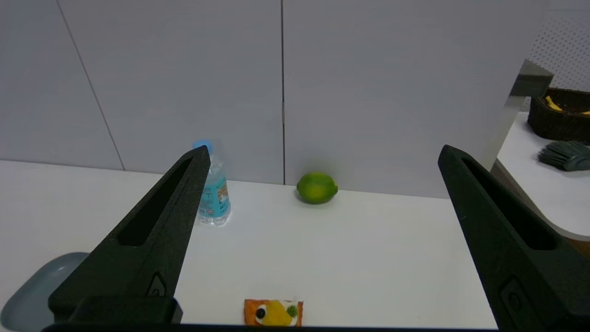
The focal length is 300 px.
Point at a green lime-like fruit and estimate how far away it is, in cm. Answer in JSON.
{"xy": [316, 185], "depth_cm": 60.9}
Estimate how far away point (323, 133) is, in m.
0.605
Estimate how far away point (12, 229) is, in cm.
57.2
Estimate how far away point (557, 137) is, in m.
0.881
